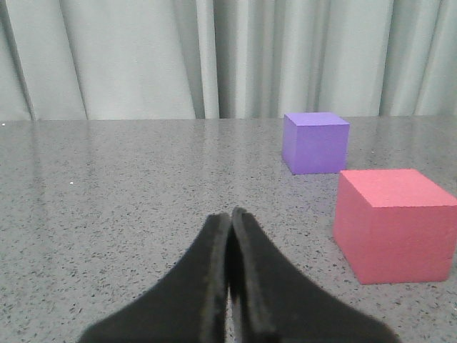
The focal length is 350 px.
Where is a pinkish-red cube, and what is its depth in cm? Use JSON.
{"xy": [395, 224], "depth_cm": 22.3}
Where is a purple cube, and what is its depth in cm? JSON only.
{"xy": [315, 138], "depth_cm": 39.6}
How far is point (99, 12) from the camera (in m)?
0.594
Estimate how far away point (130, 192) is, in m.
0.368
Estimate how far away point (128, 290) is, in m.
0.232
